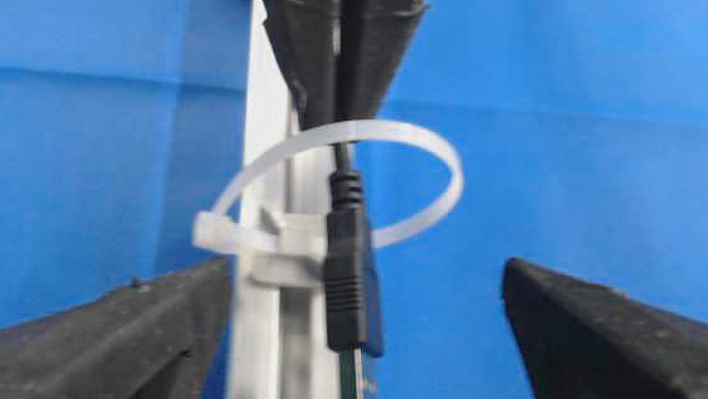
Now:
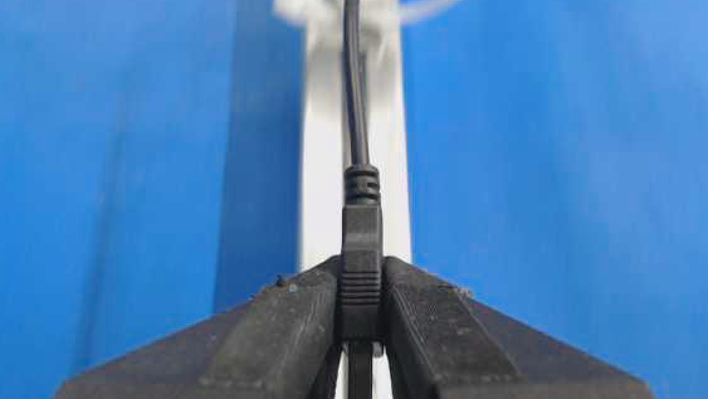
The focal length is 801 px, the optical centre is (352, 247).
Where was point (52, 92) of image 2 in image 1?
out of view
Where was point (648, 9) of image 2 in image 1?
[662, 191]
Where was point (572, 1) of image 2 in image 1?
[571, 186]
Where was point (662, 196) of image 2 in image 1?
out of view
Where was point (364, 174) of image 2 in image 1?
moved
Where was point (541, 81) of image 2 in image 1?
hidden
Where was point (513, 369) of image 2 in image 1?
on the gripper
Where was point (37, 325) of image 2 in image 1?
out of view
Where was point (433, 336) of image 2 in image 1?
on the gripper
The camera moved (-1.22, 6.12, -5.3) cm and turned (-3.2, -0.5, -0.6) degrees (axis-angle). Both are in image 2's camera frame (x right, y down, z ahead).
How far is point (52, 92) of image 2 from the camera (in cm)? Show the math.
In image 1: out of view, so can't triangulate
Depth: about 25.2 cm
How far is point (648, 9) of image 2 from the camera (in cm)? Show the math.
In image 1: (662, 191)
Lens distortion: small
Without the rotation = (662, 191) rotated by (3.2, 0.5, 0.6) degrees = (673, 149)
Disparity in y = 149 - 9 = 140 px
Pixels from centre = 149 - 247 = -98 px
Depth = (focal length * move down - pixels from centre * move ahead) / disparity = (801 * 6.12 - (-98) * (-5.3)) / 140 = (4902.12 - 519.4) / 140 = 4382.72 / 140 = 31.3 cm
